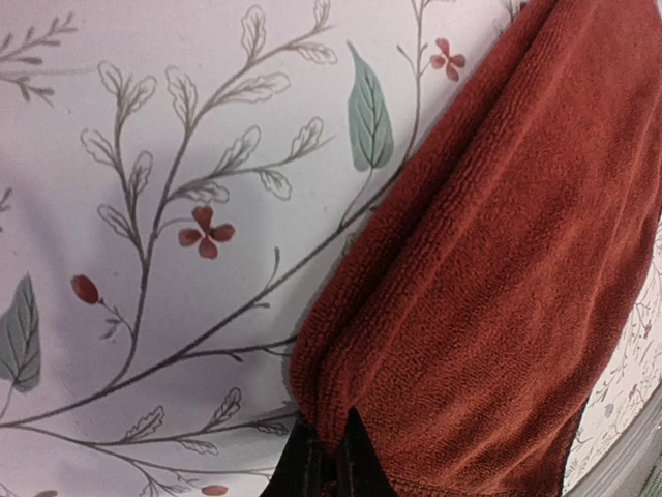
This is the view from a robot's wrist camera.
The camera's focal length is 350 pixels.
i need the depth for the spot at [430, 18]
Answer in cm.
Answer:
9.2
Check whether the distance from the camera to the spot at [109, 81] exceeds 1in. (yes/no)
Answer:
yes
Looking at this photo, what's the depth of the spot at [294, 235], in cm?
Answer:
8.6
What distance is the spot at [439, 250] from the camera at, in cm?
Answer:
9.1
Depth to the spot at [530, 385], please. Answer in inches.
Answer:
4.7
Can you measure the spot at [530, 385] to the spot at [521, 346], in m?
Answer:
0.024
